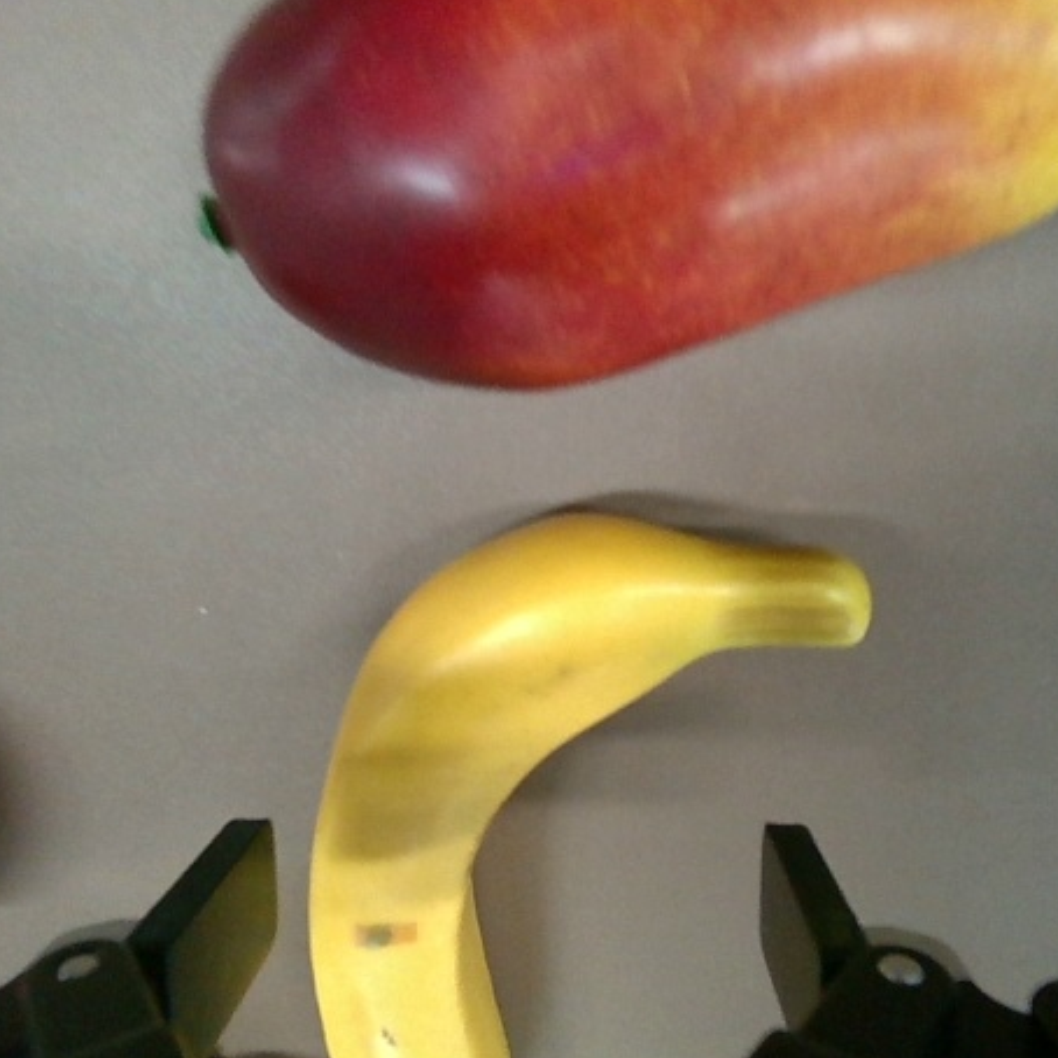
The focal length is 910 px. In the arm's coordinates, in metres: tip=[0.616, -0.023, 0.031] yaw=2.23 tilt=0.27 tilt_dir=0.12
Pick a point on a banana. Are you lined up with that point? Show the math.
Banana: pixel (450, 786)
Where the gripper would land: (550, 765)
Error right in the picture ≈ -0.011 m
Error up in the picture ≈ 0.019 m, after correcting for the viewing angle (in raw pixels, the point is below the landing spot)
Picture right, in the arm's axes = (cos(yaw), sin(yaw)) = (cos(2.23), sin(2.23)) = (-0.612, 0.790)
Picture up, in the arm's axes = (-sin(yaw), cos(yaw)) = (-0.790, -0.612)
Move = error right × picture right + error up × picture up = -0.011 × (-0.612, 0.790) + 0.019 × (-0.790, -0.612) = (-0.008, -0.020) m
Target = tip + move = (0.616, -0.023) + (-0.008, -0.020) = (0.608, -0.043) m
Distance to move = √((-0.008)² + (-0.020)²) = 0.022 m
Lined up (within 0.02 m)? 0.022 ≥ 0.02, so no
